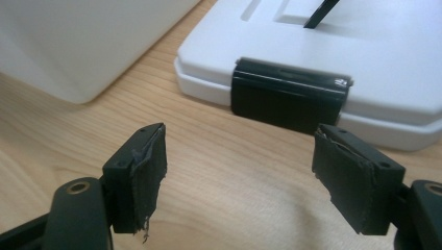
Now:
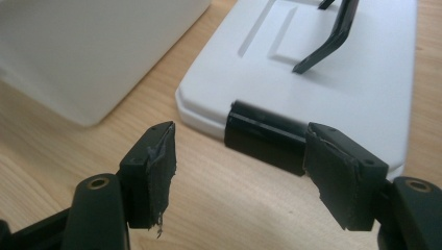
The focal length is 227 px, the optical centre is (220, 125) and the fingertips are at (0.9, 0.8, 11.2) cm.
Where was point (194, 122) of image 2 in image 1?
[195, 89]
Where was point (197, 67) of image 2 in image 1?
[197, 33]
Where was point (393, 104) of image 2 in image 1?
[427, 46]
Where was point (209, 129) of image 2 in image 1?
[212, 96]
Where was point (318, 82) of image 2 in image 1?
[334, 34]
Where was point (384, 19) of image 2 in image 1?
out of view
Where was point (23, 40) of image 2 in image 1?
out of view
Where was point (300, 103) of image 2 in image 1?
[316, 54]
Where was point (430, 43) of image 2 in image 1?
out of view
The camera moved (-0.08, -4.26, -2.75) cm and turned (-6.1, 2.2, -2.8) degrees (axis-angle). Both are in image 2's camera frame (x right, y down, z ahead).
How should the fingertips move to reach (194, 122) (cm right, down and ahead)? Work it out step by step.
Match in image 1: (195, 89)
Lens distortion: small
With the camera's turn undone = (195, 89) rotated by (6.1, -2.2, 2.8) degrees = (188, 62)
Shift in y = 62 - 122 = -60 px
Pixels from centre = 62 - 125 = -63 px
Depth = (focal length × move down - pixels from centre × move ahead) / shift = (227 × (-4.26) - (-63) × (-2.75)) / (-60) = (-967.02 - 173.25) / (-60) = -1140.27 / (-60) = 19.0 cm
Right of the camera = (x - centre x) × depth / focal length = (194 - 220) × 19.0 / 227 = -2.2 cm
Down from the camera = (y - centre y) × depth / focal length = (122 - 125) × 19.0 / 227 = -0.3 cm
From the fingertips = (right, down, depth) - fingertips = (-2.2, -0.3, 19.0) - (0.9, 0.8, 11.2) = (-3.1, -1.1, 7.8) cm
If I closed now, would that point be between the fingertips? no
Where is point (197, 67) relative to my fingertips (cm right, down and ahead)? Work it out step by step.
Match in image 1: (197, 33)
Lens distortion: small
With the camera's turn undone = (197, 33) rotated by (6.1, -2.2, 2.8) degrees = (192, 2)
Shift in y = 2 - 67 = -65 px
Pixels from centre = 2 - 125 = -123 px
Depth = (focal length × move down - pixels from centre × move ahead) / shift = (227 × (-4.26) - (-123) × (-2.75)) / (-65) = (-967.02 - 338.25) / (-65) = -1305.27 / (-65) = 20.1 cm
Right of the camera = (x - centre x) × depth / focal length = (197 - 220) × 20.1 / 227 = -2.0 cm
Down from the camera = (y - centre y) × depth / focal length = (67 - 125) × 20.1 / 227 = -5.1 cm
From the fingertips = (right, down, depth) - fingertips = (-2.0, -5.1, 20.1) - (0.9, 0.8, 11.2) = (-2.9, -5.9, 8.9) cm
If I closed now, would that point be between the fingertips? no
